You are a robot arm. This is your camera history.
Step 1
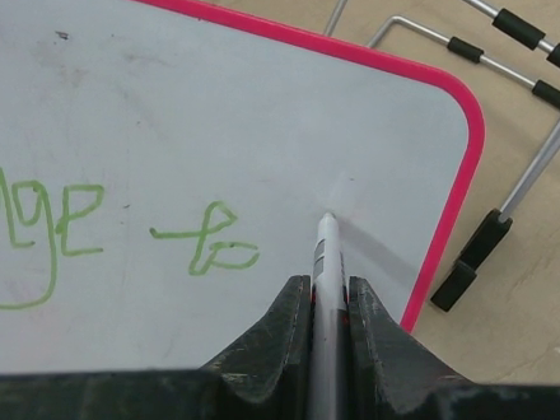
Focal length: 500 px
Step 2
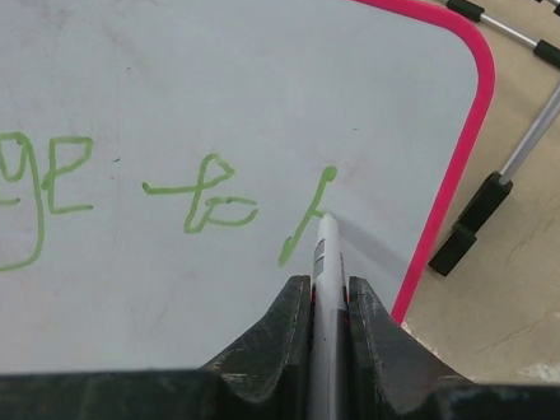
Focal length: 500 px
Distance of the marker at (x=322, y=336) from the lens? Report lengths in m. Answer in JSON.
{"estimate_m": 0.12}

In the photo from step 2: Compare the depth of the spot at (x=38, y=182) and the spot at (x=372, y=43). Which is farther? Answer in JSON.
{"estimate": "spot at (x=38, y=182)"}

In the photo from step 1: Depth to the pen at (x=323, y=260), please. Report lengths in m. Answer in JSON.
{"estimate_m": 0.16}

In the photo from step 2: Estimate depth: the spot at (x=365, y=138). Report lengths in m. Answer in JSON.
{"estimate_m": 0.20}

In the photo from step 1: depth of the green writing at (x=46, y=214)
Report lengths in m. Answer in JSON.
{"estimate_m": 0.23}

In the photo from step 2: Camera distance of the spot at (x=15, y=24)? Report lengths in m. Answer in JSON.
{"estimate_m": 0.21}

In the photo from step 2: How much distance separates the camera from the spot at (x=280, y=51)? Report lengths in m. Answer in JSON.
{"estimate_m": 0.19}

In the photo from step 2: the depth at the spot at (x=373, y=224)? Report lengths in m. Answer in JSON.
{"estimate_m": 0.21}

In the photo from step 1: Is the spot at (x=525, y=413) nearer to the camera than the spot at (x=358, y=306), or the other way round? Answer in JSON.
{"estimate": "spot at (x=525, y=413)"}

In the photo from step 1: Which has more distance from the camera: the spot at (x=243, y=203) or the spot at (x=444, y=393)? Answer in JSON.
{"estimate": "spot at (x=243, y=203)"}

